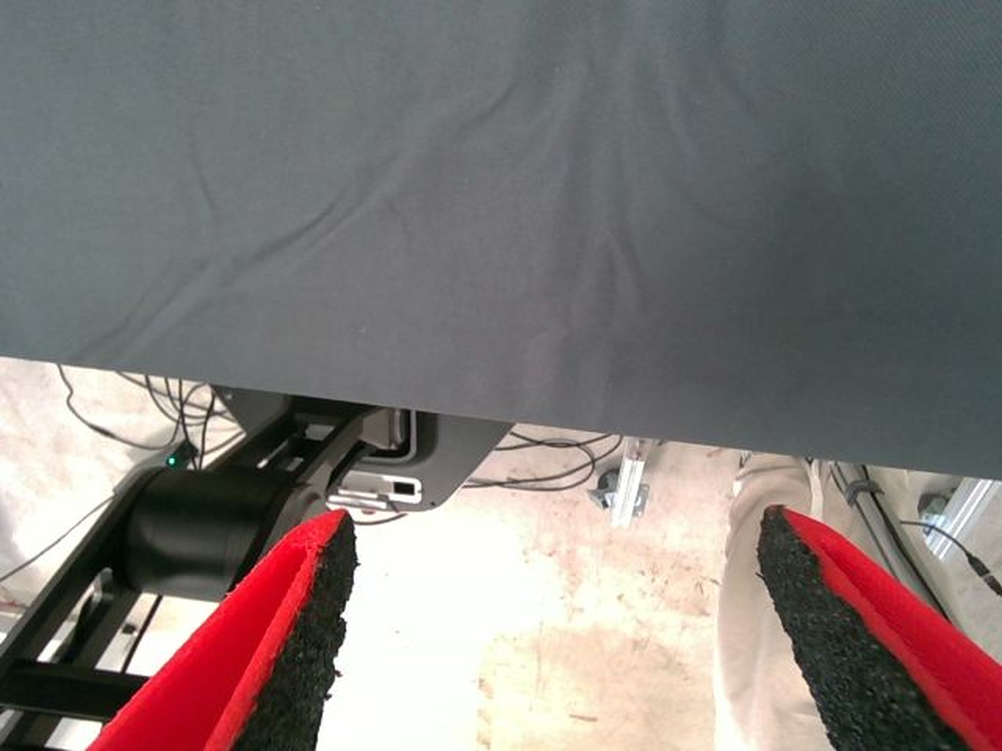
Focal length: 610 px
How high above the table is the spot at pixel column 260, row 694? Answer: 18.5cm
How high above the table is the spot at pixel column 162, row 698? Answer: 18.7cm
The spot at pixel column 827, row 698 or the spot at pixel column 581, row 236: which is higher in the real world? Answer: The spot at pixel column 827, row 698
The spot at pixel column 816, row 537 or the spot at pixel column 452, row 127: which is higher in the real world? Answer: The spot at pixel column 816, row 537
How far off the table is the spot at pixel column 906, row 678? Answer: 17.5cm
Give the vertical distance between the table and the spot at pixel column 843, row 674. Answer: 17.0cm
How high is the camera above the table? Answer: 21.8cm
